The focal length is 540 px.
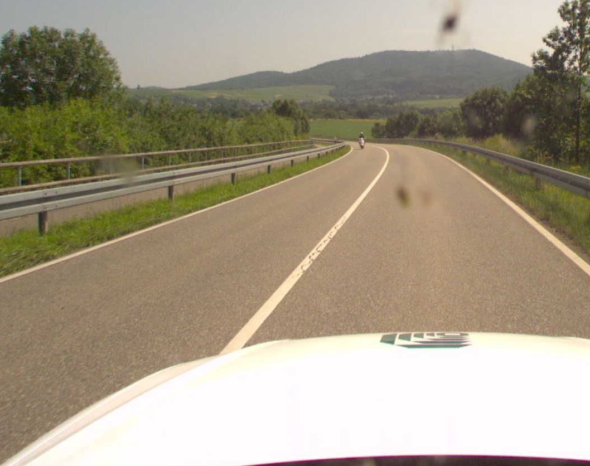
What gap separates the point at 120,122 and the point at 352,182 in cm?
1079

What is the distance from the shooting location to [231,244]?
7.84 meters

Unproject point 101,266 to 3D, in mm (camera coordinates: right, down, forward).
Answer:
(-2068, 312, 6922)

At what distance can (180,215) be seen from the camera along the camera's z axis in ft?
35.9

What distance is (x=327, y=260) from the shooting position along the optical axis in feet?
21.7

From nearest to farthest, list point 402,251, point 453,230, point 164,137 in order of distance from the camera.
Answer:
point 402,251 → point 453,230 → point 164,137

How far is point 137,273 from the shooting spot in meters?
6.50

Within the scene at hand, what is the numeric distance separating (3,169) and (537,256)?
13638mm

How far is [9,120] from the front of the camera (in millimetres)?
17777

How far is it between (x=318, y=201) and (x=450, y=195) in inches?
117

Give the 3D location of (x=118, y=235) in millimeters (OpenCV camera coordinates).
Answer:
(-2513, -33, 9061)

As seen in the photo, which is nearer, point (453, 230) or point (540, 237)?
point (540, 237)

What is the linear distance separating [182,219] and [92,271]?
371 centimetres

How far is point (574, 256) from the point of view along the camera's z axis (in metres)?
5.79

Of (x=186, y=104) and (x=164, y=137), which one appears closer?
(x=164, y=137)

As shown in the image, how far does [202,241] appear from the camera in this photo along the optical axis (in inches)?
320

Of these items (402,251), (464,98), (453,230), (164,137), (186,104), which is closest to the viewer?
(402,251)

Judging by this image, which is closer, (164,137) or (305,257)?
(305,257)

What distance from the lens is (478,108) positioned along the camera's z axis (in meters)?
44.1

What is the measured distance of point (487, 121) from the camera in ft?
142

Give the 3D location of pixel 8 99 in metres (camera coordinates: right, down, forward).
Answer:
(-9.54, -4.67, 20.73)

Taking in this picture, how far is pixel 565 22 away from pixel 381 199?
1181 centimetres

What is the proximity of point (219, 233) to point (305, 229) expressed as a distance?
4.16 ft
